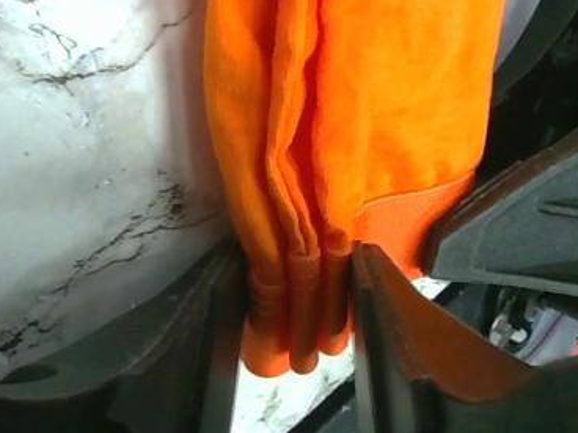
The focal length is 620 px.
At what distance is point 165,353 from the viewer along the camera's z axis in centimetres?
8.3

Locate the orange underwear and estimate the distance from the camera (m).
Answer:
[349, 30], 0.118 m

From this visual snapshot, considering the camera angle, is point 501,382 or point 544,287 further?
point 544,287

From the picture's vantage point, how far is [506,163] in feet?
0.690

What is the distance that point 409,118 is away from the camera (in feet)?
0.480

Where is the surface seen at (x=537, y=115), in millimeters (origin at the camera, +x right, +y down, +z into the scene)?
(87, -35, 209)

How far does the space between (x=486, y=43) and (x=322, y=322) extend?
0.083 meters

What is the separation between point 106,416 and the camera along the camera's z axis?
0.189 feet

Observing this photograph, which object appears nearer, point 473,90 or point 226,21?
point 226,21

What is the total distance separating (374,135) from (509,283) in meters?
0.067

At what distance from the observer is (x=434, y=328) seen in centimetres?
9.0

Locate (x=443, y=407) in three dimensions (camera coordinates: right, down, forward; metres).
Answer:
(0.010, 0.013, 0.041)

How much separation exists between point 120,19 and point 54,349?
0.065m

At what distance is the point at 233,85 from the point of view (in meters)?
0.115

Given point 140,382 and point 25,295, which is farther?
point 25,295

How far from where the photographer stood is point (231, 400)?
130 mm

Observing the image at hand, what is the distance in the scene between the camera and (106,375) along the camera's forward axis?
72 mm

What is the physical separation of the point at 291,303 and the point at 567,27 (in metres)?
0.138
